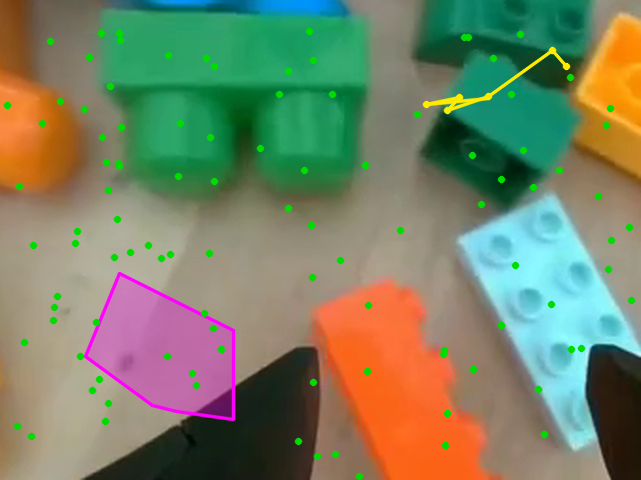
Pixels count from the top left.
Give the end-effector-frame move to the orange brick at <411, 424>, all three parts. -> The move is 0.6 centimetres to the left, 2.5 centimetres down and 1.9 centimetres forward.
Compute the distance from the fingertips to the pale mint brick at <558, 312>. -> It's 6.6 centimetres.
